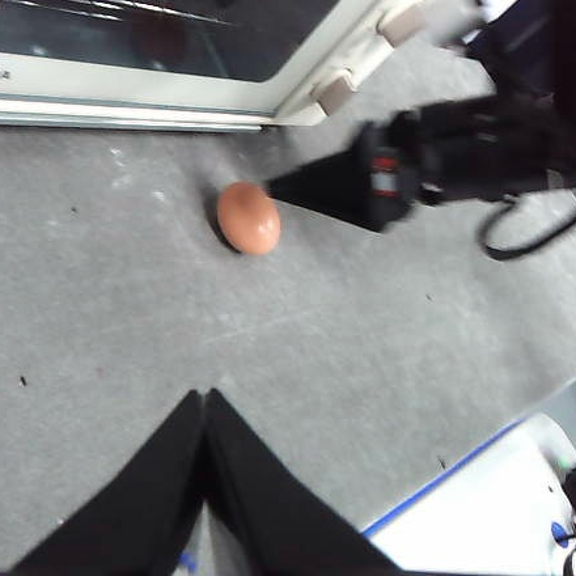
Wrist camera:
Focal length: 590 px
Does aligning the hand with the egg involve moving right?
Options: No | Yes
Yes
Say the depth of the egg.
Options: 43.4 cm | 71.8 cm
43.4 cm
